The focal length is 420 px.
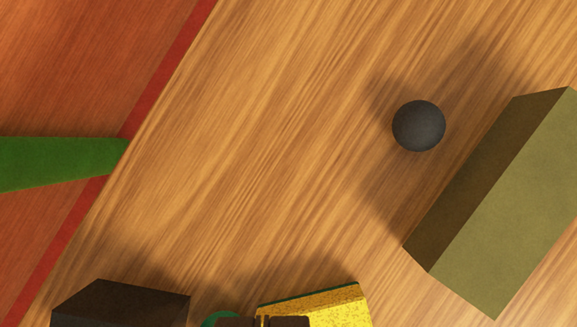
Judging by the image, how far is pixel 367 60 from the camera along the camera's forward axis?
1.114 feet

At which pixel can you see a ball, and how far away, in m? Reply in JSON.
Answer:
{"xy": [418, 125], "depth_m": 0.303}

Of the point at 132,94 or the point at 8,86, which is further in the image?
the point at 132,94

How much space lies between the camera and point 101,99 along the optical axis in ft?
3.023

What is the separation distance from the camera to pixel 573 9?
1.095ft

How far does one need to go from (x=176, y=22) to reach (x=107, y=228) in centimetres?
81.4

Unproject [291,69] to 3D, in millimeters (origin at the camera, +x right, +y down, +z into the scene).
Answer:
(2, -76, 341)

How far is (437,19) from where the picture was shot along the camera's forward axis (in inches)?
13.25

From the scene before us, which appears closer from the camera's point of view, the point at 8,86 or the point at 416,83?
the point at 416,83

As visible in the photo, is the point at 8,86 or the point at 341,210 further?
the point at 8,86

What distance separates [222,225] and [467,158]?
0.209 m

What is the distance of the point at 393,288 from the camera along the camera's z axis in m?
0.350

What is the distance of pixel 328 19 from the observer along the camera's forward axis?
1.110ft

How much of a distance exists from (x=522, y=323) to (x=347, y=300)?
0.517ft

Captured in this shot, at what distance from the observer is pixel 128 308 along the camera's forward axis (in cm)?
31.0

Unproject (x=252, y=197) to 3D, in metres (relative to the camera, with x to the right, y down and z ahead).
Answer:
(-0.030, 0.028, 0.348)

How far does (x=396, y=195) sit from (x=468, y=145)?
71 mm

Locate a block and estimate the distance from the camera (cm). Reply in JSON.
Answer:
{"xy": [504, 202], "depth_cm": 27.4}

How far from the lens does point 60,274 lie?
0.355 metres
